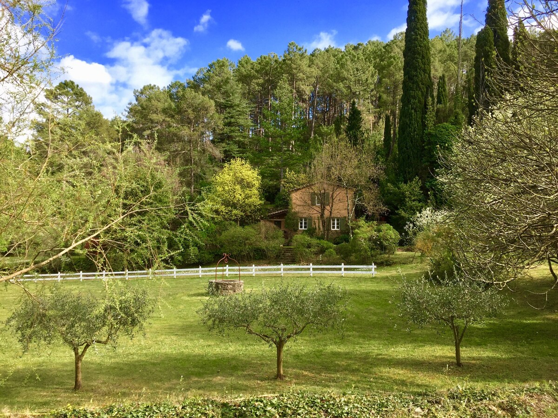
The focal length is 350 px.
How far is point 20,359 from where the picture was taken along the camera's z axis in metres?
12.4

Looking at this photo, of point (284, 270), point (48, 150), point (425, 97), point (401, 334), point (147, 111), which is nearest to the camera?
point (48, 150)

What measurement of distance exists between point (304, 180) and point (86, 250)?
95.2ft

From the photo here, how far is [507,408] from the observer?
19.3 feet

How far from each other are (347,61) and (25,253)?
50.4 metres

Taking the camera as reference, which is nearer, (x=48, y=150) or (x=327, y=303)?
(x=48, y=150)

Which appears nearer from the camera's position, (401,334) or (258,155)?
(401,334)

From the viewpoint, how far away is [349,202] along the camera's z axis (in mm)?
32969

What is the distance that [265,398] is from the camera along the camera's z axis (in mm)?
6953

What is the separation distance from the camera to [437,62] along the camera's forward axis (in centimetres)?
4972

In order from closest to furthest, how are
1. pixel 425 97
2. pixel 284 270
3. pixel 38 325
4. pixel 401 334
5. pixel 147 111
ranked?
1. pixel 38 325
2. pixel 401 334
3. pixel 284 270
4. pixel 425 97
5. pixel 147 111

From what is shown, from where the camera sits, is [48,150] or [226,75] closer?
[48,150]

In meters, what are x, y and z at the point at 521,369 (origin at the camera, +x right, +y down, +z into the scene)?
(7.24, 4.79, 10.48)

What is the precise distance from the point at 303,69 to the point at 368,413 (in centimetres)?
4869

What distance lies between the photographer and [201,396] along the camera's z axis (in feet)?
25.9

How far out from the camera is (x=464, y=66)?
54750 millimetres

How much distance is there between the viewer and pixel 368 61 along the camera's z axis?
52750mm

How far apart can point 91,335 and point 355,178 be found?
2619 centimetres

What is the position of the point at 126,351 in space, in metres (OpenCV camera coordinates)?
(-5.60, 5.25, 12.89)

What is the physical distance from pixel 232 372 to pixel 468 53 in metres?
58.2

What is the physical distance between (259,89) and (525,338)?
153 feet

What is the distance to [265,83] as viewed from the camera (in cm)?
5250

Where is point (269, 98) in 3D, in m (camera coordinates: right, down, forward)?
(-1.50, -16.64, 52.72)
